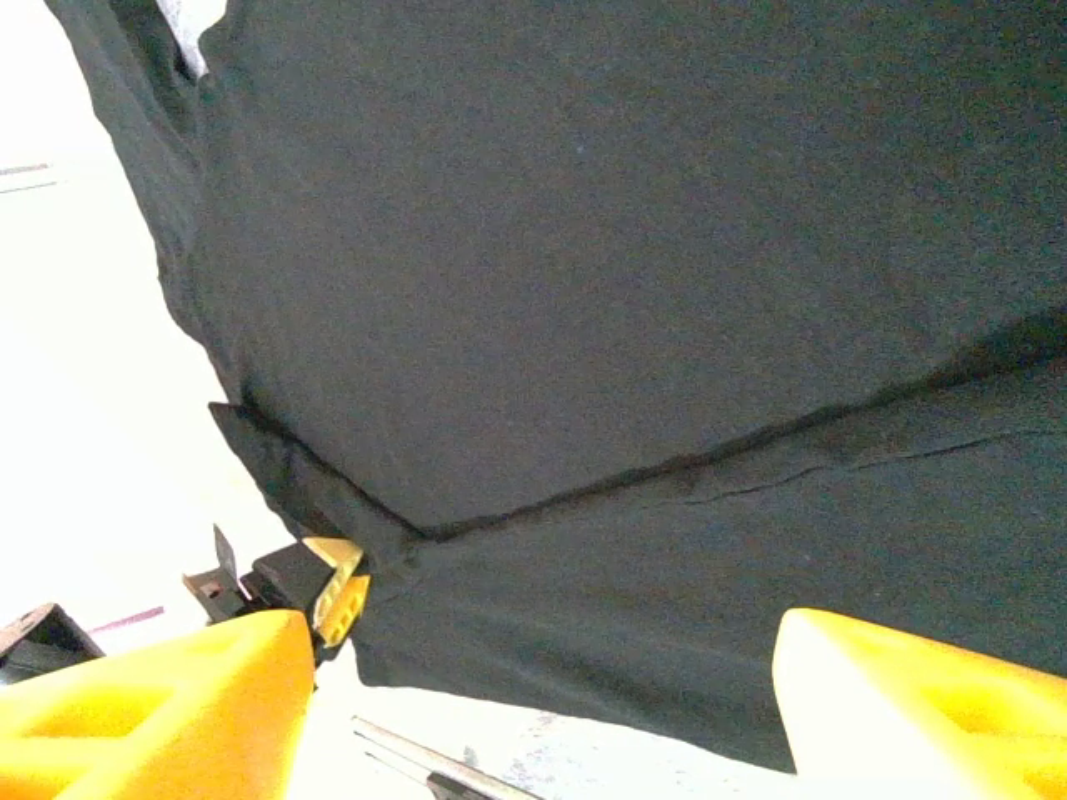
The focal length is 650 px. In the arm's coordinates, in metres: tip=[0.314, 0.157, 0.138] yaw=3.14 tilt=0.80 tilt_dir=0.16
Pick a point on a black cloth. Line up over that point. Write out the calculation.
Black cloth: at (524, 267)
Spot straight below the gripper: (878, 353)
Error right in the image ~ -0.125 m
Error up in the image ~ -0.010 m (measured in the arm's xy plane; from this camera angle, the point appears above the landing spot)
Image right, in the arm's axes = (cos(yaw), sin(yaw)) = (cos(3.14), sin(3.14)) = (-1.000, 0.002)
Image up, in the arm's axes = (-sin(yaw), cos(yaw)) = (-0.002, -1.000)
Move = error right * image right + error up * image up = -0.125 * (-1.000, 0.002) + (-0.010) * (-0.002, -1.000) = (0.125, 0.010) m
Goal = tip + move = (0.314, 0.157) + (0.125, 0.010) = (0.439, 0.167) m
Length of the move = sqrt(0.125**2 + 0.010**2) = 0.125 m
Lined up before moving (within 0.02 m)? 0.125 >= 0.02, so no
